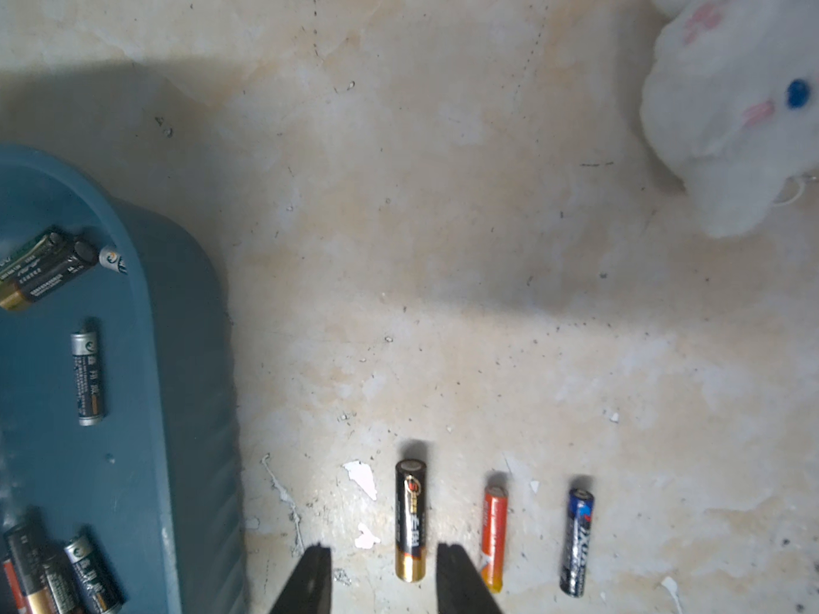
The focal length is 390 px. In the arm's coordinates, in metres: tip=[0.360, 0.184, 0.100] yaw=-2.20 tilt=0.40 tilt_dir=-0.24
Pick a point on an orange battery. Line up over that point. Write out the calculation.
Orange battery: pixel (493, 539)
Where the gripper would land: (405, 445)
Error right in the picture ≈ 0.038 m
Error up in the picture ≈ -0.034 m
Picture right, in the arm's axes = (cos(yaw), sin(yaw)) = (cos(-2.20), sin(-2.20)) = (-0.589, -0.808)
Picture up, in the arm's axes = (-sin(yaw), cos(yaw)) = (0.808, -0.589)
Move = error right × picture right + error up × picture up = 0.038 × (-0.589, -0.808) + (-0.034) × (0.808, -0.589) = (-0.050, -0.011) m
New position = tip + move = (0.360, 0.184) + (-0.050, -0.011) = (0.310, 0.173) m
Distance to move = √((-0.050)² + (-0.011)²) = 0.051 m
Lined up already (within 0.02 m)? 0.051 ≥ 0.02, so no
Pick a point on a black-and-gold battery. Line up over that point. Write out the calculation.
Black-and-gold battery: pixel (410, 520)
Where the gripper would land: (405, 445)
Error right in the picture ≈ 0.003 m
Error up in the picture ≈ -0.026 m
Picture right, in the arm's axes = (cos(yaw), sin(yaw)) = (cos(-2.20), sin(-2.20)) = (-0.589, -0.808)
Picture up, in the arm's axes = (-sin(yaw), cos(yaw)) = (0.808, -0.589)
Move = error right × picture right + error up × picture up = 0.003 × (-0.589, -0.808) + (-0.026) × (0.808, -0.589) = (-0.023, 0.013) m
New position = tip + move = (0.360, 0.184) + (-0.023, 0.013) = (0.337, 0.197) m
Distance to move = √((-0.023)² + 0.013²) = 0.026 m
Lined up already (within 0.02 m)? 0.026 ≥ 0.02, so no
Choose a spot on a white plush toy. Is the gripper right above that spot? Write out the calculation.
White plush toy: pixel (767, 102)
Where the gripper would land: (405, 445)
Error right in the picture ≈ 0.105 m
Error up in the picture ≈ 0.116 m
Picture right, in the arm's axes = (cos(yaw), sin(yaw)) = (cos(-2.20), sin(-2.20)) = (-0.589, -0.808)
Picture up, in the arm's axes = (-sin(yaw), cos(yaw)) = (0.808, -0.589)
Move = error right × picture right + error up × picture up = 0.105 × (-0.589, -0.808) + 0.116 × (0.808, -0.589) = (0.032, -0.153) m
New position = tip + move = (0.360, 0.184) + (0.032, -0.153) = (0.392, 0.031) m
Distance to move = √(0.032² + (-0.153)²) = 0.156 m
Lined up (within 0.02 m)? 0.156 ≥ 0.02, so no
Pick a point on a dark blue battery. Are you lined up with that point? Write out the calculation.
Dark blue battery: pixel (578, 542)
Where the gripper would land: (405, 445)
Error right in the picture ≈ 0.073 m
Error up in the picture ≈ -0.032 m
Picture right, in the arm's axes = (cos(yaw), sin(yaw)) = (cos(-2.20), sin(-2.20)) = (-0.589, -0.808)
Picture up, in the arm's axes = (-sin(yaw), cos(yaw)) = (0.808, -0.589)
Move = error right × picture right + error up × picture up = 0.073 × (-0.589, -0.808) + (-0.032) × (0.808, -0.589) = (-0.069, -0.040) m
New position = tip + move = (0.360, 0.184) + (-0.069, -0.040) = (0.291, 0.144) m
Distance to move = √((-0.069)² + (-0.040)²) = 0.080 m
Lined up (within 0.02 m)? 0.080 ≥ 0.02, so no
